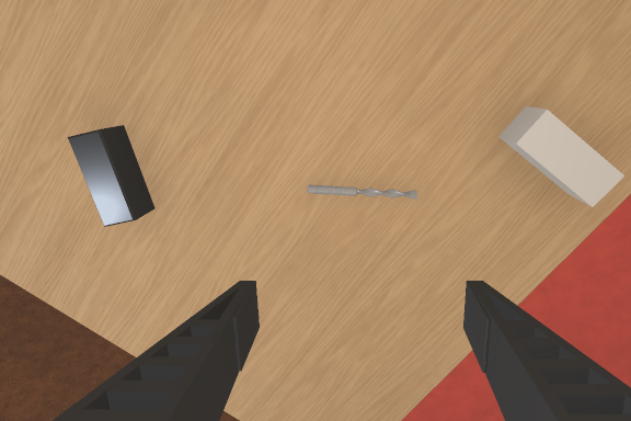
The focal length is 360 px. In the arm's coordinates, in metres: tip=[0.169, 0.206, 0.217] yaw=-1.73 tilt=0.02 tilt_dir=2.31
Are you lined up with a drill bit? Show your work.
Drill bit: pixel (356, 191)
Where the gripper would land: (362, 169)
Gap right in the image ≈ -0.005 m
Gap up in the image ≈ -0.017 m
Image right, in the arm's axes = (cos(yaw), sin(yaw)) = (cos(-1.73), sin(-1.73)) = (-0.159, -0.987)
Image up, in the arm's axes = (-sin(yaw), cos(yaw)) = (0.987, -0.159)
Move = gap right × image right + gap up × image up = -0.005 × (-0.159, -0.987) + (-0.017) × (0.987, -0.159) = (-0.016, 0.008) m
New position = tip + move = (0.169, 0.206) + (-0.016, 0.008) = (0.153, 0.214) m
Length of the move = √((-0.016)² + 0.008²) = 0.018 m
Lined up (within 0.02 m)? 0.018 < 0.02, so yes
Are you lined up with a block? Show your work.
Block: pixel (561, 155)
Where the gripper would land: (362, 169)
Gap right in the image ≈ 0.147 m
Gap up in the image ≈ 0.019 m
Image right, in the arm's axes = (cos(yaw), sin(yaw)) = (cos(-1.73), sin(-1.73)) = (-0.159, -0.987)
Image up, in the arm's axes = (-sin(yaw), cos(yaw)) = (0.987, -0.159)
Move = gap right × image right + gap up × image up = 0.147 × (-0.159, -0.987) + 0.019 × (0.987, -0.159) = (-0.005, -0.148) m
New position = tip + move = (0.169, 0.206) + (-0.005, -0.148) = (0.164, 0.058) m
Length of the move = √((-0.005)² + (-0.148)²) = 0.148 m
Lined up (within 0.02 m)? 0.148 ≥ 0.02, so no
